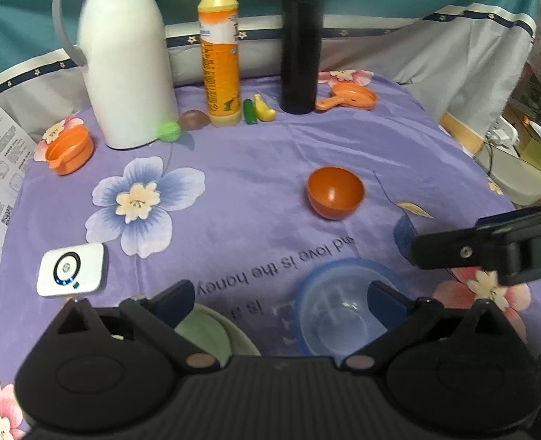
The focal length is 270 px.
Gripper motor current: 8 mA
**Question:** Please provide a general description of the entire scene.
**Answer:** A black gripper extends over a table covered with a purple floral cloth, on which small bowls, cups and utensils are scattered. Several tall containers stand towards the back of the table, in front of a teal and pale fabric with a patterned trim.

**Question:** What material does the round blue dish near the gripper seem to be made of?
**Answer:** The dish seems to be made of plastic.

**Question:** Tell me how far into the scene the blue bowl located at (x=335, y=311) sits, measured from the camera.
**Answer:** Maybe 24.2 cm.

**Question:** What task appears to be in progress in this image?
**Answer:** The gripper appears to be positioned over a table of toy-like dishes, possibly to pick up or move one of them.

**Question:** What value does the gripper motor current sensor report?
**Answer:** The gripper motor current sensor reports 8 mA.

